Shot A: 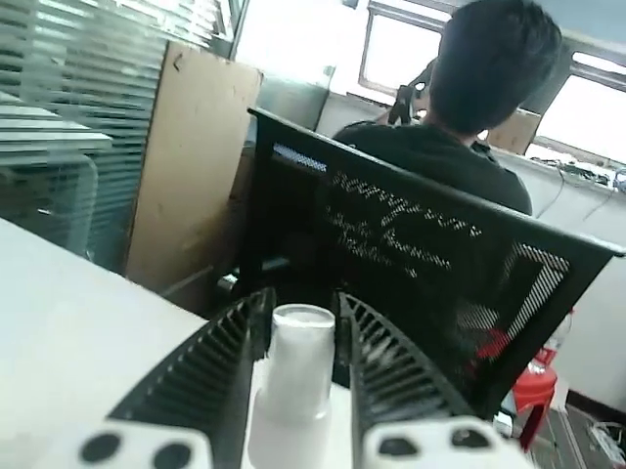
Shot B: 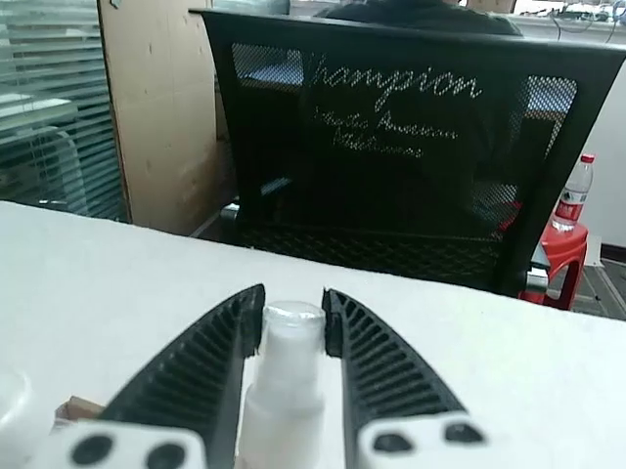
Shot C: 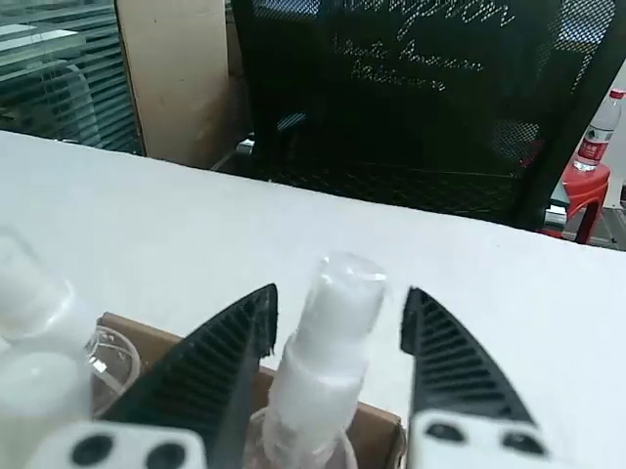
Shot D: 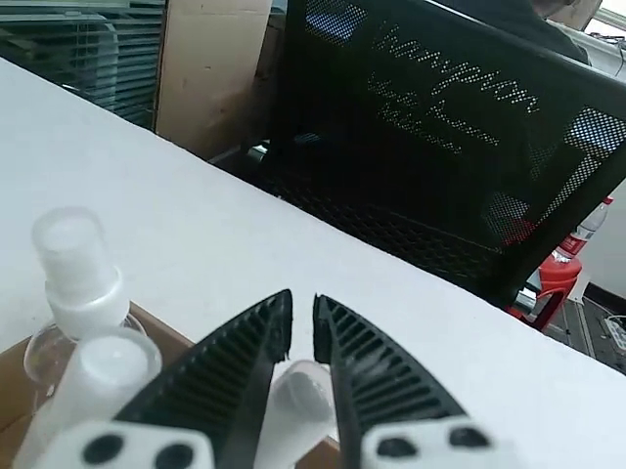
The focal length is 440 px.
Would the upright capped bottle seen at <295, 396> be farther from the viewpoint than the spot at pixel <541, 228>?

No

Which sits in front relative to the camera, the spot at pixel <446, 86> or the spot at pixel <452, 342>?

The spot at pixel <452, 342>

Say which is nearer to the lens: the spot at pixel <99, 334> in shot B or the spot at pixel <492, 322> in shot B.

The spot at pixel <99, 334> in shot B

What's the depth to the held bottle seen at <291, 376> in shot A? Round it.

5 inches

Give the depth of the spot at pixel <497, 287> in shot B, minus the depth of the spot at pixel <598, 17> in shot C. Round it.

6 inches

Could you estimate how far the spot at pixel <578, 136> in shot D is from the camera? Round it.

21 inches

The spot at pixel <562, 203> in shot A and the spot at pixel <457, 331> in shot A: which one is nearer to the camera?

The spot at pixel <457, 331> in shot A

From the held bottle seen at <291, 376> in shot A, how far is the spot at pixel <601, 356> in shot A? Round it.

94 inches

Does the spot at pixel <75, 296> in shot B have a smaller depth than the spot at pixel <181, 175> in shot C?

Yes

